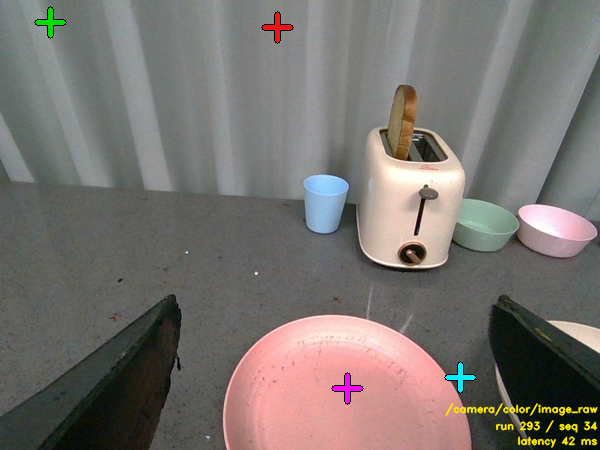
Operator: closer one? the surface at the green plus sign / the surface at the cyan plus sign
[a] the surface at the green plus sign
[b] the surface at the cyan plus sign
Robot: [b]
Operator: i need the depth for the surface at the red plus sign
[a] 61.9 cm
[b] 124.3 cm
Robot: [a]
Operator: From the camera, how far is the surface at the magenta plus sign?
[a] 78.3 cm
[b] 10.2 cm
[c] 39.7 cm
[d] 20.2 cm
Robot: [c]
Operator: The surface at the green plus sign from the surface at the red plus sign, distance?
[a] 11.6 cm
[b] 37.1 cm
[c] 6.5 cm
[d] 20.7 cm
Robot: [b]
